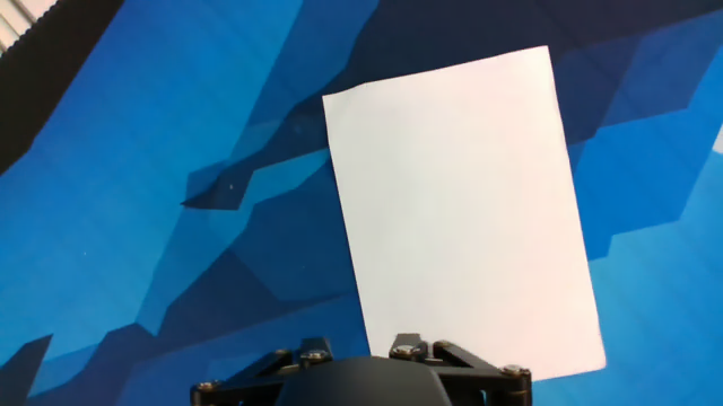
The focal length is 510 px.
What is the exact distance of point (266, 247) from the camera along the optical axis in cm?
48.3

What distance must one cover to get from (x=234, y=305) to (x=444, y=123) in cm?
26.2

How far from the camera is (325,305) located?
1.585 ft

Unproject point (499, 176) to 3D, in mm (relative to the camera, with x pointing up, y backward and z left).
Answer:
(31, -468, -123)

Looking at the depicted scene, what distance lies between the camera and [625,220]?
1.530ft

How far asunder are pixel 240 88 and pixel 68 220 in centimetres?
20.9

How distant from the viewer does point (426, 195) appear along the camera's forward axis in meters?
0.472

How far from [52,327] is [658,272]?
0.575m

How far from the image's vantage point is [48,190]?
49.0 cm

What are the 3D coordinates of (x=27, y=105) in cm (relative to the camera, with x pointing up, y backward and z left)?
(10.0, -48.7, 32.3)

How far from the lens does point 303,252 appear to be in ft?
1.580

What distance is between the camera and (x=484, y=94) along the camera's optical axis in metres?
0.465

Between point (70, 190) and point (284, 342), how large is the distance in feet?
0.821

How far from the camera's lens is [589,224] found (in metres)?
0.468

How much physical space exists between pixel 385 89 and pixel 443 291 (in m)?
0.195

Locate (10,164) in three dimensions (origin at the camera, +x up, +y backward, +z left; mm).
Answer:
(44, -491, 342)

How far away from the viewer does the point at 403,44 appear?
0.467 meters

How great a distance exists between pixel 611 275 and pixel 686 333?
8.7 centimetres
